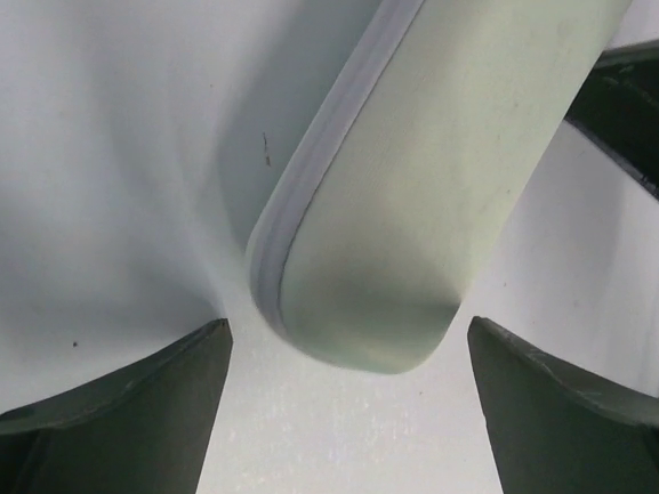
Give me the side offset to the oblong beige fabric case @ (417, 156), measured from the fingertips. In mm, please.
right 20 millimeters
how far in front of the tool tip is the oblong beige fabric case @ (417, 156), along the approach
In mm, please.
21 millimeters
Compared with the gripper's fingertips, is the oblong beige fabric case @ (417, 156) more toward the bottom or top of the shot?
top
